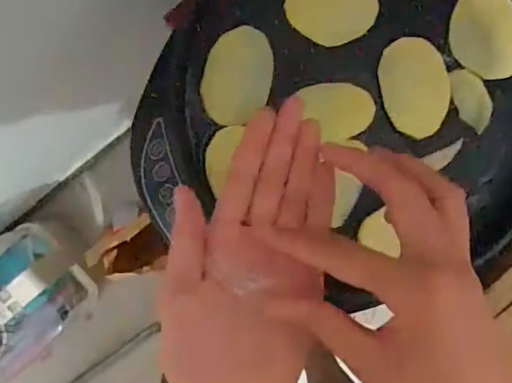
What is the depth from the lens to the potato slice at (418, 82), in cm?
42.2
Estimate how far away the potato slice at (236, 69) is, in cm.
41.8
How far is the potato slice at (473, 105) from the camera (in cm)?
43.5
